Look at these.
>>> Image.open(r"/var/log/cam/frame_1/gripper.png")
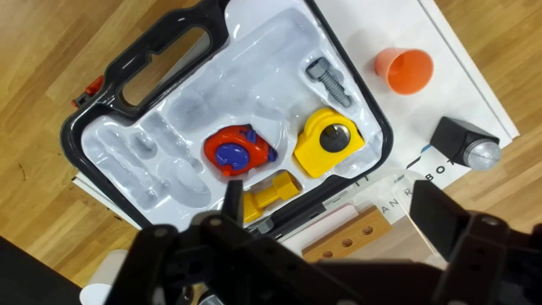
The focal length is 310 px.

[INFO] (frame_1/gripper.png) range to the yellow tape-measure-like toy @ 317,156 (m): 0.30
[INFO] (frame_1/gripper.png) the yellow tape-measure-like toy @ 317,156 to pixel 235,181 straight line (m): 0.16
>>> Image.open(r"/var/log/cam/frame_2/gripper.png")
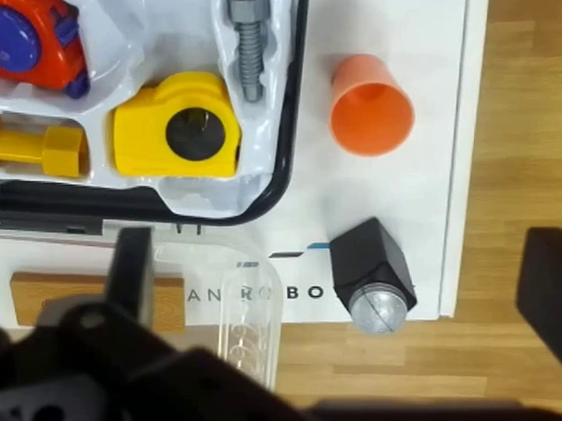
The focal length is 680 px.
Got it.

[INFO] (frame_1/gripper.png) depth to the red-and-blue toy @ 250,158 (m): 0.31
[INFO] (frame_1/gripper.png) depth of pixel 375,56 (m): 0.32
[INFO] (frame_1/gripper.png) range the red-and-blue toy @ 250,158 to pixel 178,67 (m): 0.11
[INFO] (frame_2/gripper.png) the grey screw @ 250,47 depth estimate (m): 0.31
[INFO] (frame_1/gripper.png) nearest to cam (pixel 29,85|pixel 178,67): pixel 178,67
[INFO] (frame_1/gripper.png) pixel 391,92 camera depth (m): 0.34
